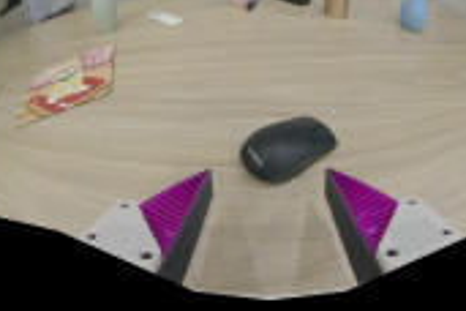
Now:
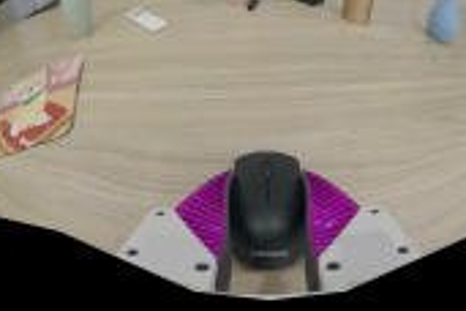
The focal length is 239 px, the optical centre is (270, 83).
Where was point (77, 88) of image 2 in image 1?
[113, 65]
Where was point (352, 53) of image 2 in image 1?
[328, 38]
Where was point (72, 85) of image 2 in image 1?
[107, 64]
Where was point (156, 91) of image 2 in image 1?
[179, 64]
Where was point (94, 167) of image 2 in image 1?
[131, 112]
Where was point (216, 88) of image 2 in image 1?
[223, 61]
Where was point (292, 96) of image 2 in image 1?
[278, 65]
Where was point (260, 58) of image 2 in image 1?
[255, 42]
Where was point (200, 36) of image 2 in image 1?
[210, 29]
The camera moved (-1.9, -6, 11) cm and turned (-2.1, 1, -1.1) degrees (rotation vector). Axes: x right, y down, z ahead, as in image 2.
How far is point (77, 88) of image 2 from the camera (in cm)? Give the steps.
Same point in image 1: (113, 65)
Lens distortion: too large to triangulate
Depth by eye: about 26.9 cm
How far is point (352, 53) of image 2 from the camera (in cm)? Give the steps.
Same point in image 1: (328, 38)
Lens distortion: too large to triangulate
Depth by eye: about 37.7 cm
